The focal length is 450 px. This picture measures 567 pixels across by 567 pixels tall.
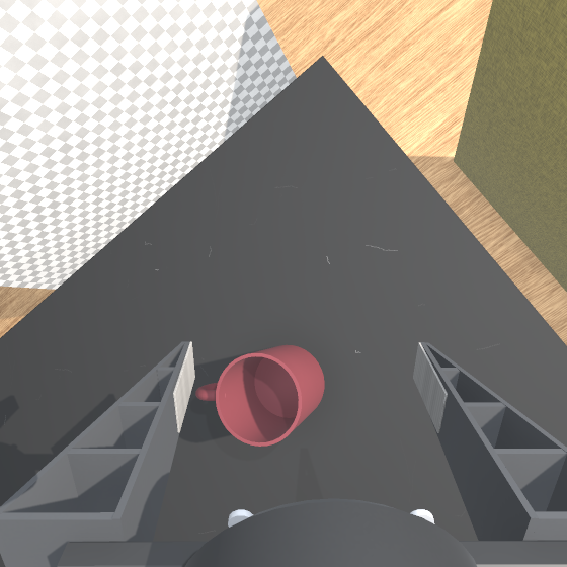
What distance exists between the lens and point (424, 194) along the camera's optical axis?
0.446 m

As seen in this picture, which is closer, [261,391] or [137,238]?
[261,391]

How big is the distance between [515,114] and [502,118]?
0.057m

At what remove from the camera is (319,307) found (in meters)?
0.469

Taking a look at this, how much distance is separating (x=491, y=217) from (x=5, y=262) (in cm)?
121.4

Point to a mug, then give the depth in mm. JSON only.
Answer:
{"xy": [266, 394], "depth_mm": 476}

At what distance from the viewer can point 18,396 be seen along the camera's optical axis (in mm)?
574

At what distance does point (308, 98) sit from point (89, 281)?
1.112ft

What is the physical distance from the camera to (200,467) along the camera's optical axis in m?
0.497

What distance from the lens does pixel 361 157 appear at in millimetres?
466

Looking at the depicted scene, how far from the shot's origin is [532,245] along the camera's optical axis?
119.8 centimetres

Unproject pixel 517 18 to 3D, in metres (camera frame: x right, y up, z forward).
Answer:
(0.318, 0.359, 0.609)

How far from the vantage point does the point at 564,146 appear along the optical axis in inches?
28.46

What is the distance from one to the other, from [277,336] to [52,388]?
30.3 centimetres

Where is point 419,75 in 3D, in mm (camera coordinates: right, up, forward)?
(410, 627, 1351)

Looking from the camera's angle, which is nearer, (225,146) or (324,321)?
(324,321)

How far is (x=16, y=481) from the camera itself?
1.862 feet

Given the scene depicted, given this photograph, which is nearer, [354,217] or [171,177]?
[354,217]
